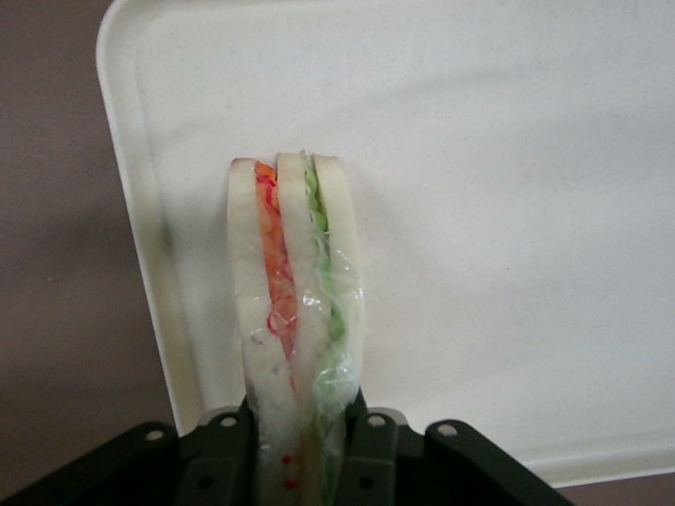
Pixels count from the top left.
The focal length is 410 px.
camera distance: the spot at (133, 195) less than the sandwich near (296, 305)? no
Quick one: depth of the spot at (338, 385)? Approximately 13.0 cm.
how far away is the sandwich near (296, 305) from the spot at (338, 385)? It comes to 3.0 cm.
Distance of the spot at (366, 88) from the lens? I'd estimate 18.1 cm.
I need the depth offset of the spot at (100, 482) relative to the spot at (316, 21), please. Something like -8.2 cm.
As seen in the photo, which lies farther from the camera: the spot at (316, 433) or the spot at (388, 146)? The spot at (388, 146), it's more distant.
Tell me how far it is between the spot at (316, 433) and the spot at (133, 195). Estimated: 13.3 cm.
